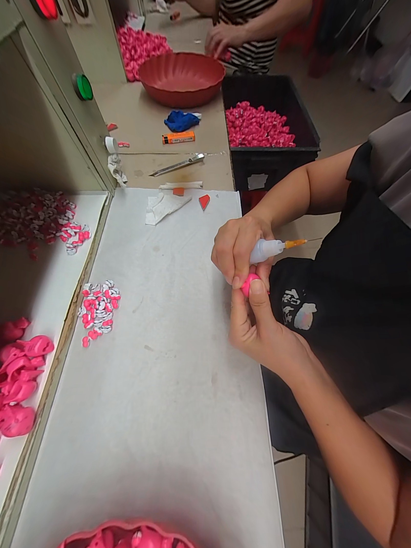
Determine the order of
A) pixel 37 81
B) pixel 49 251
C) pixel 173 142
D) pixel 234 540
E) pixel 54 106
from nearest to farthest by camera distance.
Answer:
pixel 234 540 < pixel 37 81 < pixel 54 106 < pixel 49 251 < pixel 173 142

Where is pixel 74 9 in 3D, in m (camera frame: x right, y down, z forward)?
(-0.329, -0.666, 0.461)

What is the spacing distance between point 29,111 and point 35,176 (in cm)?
11.7

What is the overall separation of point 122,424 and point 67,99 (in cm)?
43.3

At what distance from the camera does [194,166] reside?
419mm

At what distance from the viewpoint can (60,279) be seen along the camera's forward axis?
0.920 feet

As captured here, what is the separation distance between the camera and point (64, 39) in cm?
24.0

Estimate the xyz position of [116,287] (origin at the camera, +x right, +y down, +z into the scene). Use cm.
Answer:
(-14.4, 2.2, 29.5)

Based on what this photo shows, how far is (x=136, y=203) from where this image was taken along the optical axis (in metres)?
0.369

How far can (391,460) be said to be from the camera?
7.01 inches

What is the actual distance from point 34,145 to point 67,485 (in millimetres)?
458

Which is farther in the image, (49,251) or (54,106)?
(49,251)

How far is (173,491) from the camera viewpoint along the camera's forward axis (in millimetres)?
200

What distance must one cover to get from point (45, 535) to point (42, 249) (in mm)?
345

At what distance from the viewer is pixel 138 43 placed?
0.599 metres

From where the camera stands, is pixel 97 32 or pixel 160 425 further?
pixel 97 32

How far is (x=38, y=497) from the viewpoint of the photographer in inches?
7.72

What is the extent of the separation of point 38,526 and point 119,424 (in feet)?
0.353

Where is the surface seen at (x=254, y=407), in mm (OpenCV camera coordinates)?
(61, 165, 226)

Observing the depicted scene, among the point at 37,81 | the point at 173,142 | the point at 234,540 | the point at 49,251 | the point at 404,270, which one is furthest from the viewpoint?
the point at 173,142

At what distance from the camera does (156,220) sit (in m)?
0.352

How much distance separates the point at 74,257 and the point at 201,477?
1.122 ft
